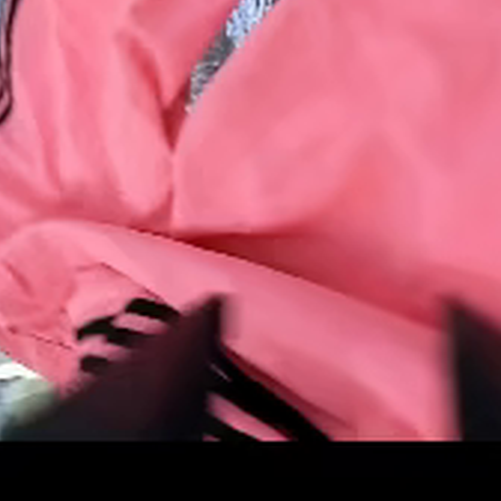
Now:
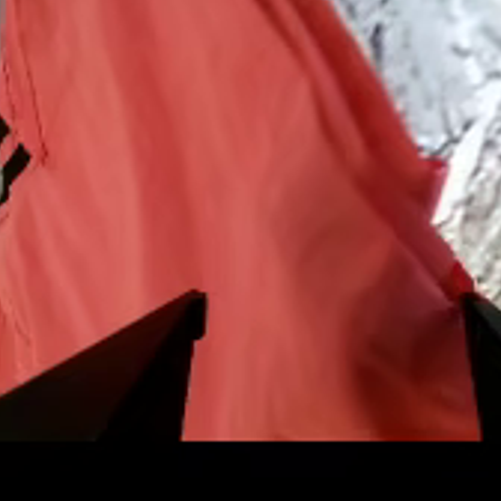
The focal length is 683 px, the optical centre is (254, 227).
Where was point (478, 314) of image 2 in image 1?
on the gripper
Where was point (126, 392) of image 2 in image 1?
on the gripper
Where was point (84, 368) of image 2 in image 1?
on the gripper
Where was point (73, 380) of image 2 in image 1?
on the gripper
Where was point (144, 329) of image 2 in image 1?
on the gripper
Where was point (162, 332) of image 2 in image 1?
on the gripper
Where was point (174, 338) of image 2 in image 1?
on the gripper
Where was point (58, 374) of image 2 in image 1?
on the gripper
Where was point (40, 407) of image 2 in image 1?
on the gripper
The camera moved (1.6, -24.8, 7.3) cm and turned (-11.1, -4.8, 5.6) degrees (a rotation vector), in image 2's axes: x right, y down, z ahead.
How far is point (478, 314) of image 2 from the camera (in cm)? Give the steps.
Match in image 1: it moves with the camera, so can't triangulate
Estimated depth ≈ 15.2 cm
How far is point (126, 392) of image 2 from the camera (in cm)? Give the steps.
Match in image 1: it moves with the camera, so can't triangulate
Estimated depth ≈ 11.8 cm
